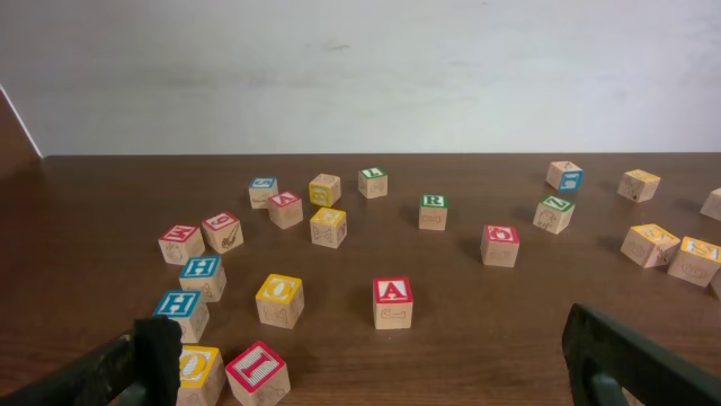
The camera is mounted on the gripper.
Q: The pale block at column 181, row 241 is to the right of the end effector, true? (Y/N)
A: N
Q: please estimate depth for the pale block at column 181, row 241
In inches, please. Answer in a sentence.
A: From the lens, the pale block at column 181, row 241 is about 14.2 inches away.
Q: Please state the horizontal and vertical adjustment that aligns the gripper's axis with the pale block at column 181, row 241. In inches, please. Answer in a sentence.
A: The in-plane displacement from the gripper axis to the pale block at column 181, row 241 amounts to 7.0 inches to the left and 4.8 inches down.
